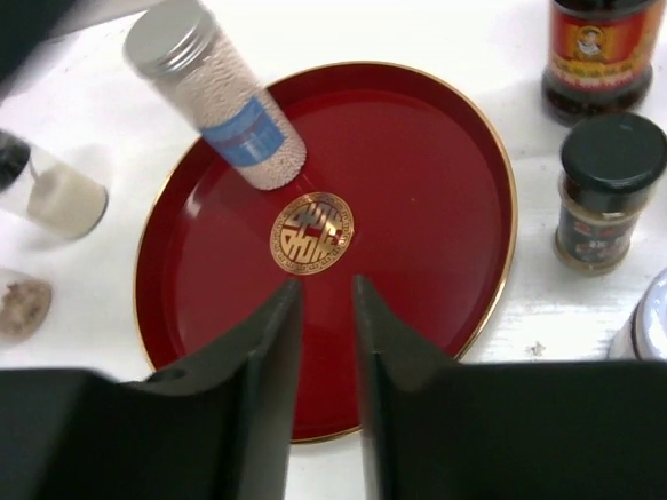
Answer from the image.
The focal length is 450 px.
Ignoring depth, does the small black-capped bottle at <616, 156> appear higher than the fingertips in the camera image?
Yes
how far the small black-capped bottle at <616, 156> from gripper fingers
13.6 cm
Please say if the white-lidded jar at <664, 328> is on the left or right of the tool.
Right
